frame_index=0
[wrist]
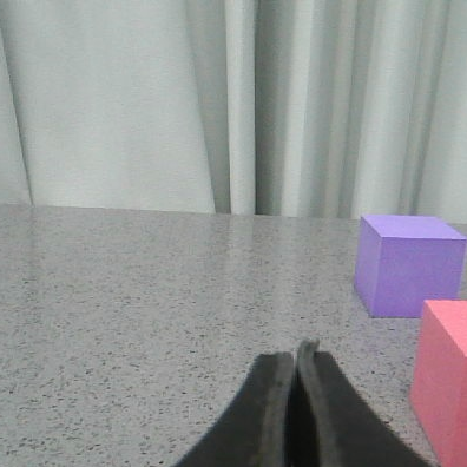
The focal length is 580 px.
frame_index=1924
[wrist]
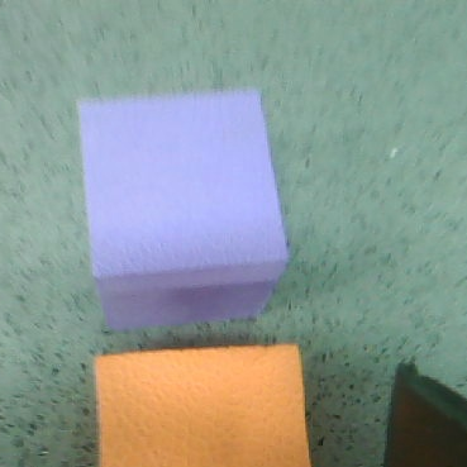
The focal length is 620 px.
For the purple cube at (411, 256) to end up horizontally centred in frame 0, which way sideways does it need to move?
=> Left
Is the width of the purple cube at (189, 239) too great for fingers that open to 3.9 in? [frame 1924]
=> No
